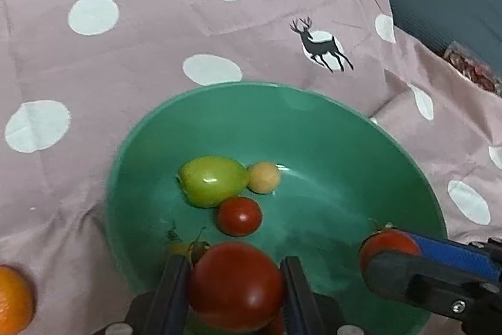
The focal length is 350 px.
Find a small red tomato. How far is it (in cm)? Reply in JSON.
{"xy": [239, 215], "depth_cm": 24.6}
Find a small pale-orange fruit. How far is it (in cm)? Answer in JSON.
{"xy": [264, 178], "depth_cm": 27.8}
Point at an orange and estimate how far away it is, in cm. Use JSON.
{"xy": [2, 299], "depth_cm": 16.0}
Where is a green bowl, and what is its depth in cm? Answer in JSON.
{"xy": [353, 123], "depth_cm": 26.2}
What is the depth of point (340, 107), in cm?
26.1
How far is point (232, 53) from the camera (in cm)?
43.1
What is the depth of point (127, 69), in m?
0.367
